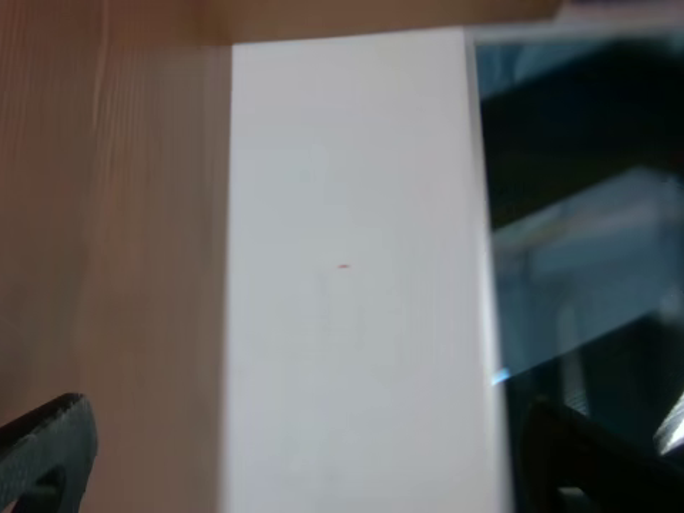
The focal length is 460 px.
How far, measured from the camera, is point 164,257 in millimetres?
440

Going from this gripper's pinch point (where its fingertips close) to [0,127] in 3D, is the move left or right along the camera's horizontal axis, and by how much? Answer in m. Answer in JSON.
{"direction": "left", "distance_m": 0.174}

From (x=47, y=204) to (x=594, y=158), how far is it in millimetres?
717

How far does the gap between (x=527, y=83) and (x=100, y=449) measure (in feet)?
2.407

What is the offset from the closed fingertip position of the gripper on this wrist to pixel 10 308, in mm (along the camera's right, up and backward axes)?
(-172, 5, -143)

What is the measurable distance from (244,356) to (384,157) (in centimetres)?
35.0

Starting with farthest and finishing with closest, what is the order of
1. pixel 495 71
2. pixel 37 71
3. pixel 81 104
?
pixel 495 71, pixel 81 104, pixel 37 71

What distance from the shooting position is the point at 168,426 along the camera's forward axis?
44.4cm

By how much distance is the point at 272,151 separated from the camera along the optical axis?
2.257 ft

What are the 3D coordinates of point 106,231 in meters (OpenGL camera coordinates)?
(-0.179, 0.019, -0.337)

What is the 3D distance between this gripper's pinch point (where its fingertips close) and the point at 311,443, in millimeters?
575

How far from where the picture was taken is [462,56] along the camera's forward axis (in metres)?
0.703

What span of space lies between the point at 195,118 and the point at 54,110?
26.7 centimetres

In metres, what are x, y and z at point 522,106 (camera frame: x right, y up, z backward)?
(0.271, 0.228, -0.724)

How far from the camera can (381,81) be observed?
0.700m

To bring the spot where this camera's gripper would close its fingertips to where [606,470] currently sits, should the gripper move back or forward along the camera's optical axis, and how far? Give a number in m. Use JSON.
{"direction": "back", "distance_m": 0.022}

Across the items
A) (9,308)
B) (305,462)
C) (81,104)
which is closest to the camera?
(9,308)

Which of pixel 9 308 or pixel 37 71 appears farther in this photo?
pixel 37 71

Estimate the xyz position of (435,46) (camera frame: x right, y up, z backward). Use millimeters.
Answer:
(138, 315, -706)

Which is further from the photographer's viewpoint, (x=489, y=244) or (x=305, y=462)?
(x=489, y=244)

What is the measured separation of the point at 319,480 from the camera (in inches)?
24.30

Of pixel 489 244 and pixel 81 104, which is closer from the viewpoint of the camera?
pixel 81 104

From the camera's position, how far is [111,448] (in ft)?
1.108

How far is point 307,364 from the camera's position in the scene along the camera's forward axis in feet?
2.101

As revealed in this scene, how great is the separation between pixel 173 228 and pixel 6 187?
0.755 feet

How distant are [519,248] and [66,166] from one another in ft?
1.971

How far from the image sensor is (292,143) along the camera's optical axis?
68.9cm
